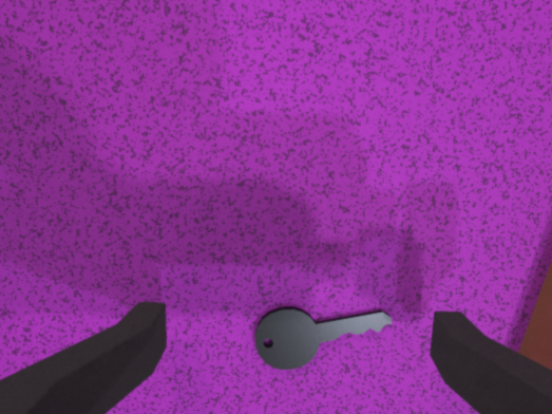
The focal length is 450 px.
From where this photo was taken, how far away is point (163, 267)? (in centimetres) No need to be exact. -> approximately 18 centimetres
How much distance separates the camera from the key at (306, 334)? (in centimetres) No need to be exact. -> approximately 18 centimetres
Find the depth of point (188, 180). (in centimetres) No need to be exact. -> approximately 17 centimetres
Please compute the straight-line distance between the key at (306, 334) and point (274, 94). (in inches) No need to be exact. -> approximately 4 inches
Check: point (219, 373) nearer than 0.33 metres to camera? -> yes
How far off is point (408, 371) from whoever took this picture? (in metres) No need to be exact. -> approximately 0.19 metres
